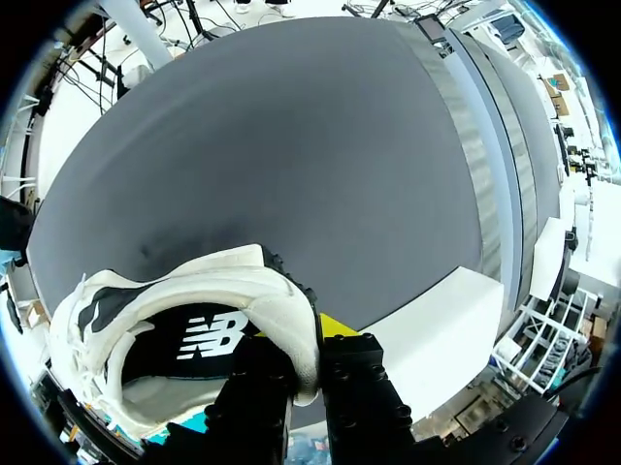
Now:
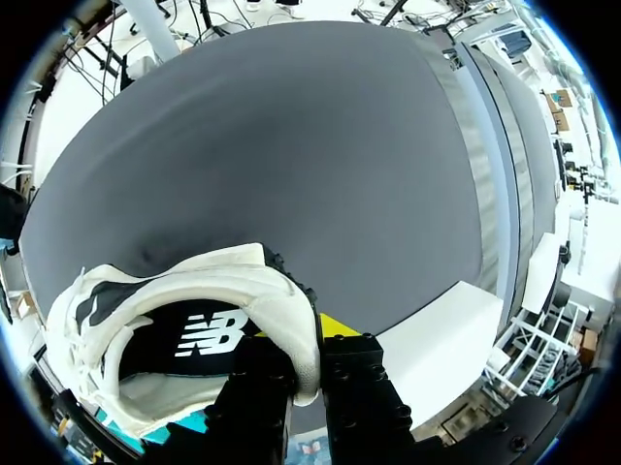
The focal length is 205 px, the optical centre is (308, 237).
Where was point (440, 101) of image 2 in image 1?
[426, 87]
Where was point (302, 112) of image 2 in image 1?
[286, 110]
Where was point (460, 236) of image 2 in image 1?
[456, 222]
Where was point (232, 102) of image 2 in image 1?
[220, 106]
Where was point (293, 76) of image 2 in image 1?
[276, 76]
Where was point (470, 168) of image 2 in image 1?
[462, 152]
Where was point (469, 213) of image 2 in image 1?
[464, 198]
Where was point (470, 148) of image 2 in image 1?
[462, 132]
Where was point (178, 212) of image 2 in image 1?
[176, 212]
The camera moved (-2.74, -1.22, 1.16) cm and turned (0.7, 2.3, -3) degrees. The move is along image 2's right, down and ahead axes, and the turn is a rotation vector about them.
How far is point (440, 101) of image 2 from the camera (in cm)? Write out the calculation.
In image 1: (426, 87)
Lens distortion: too large to triangulate
Depth ≈ 32.5 cm
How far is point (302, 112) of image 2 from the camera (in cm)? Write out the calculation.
In image 1: (286, 110)
Lens distortion: too large to triangulate
Depth ≈ 28.2 cm
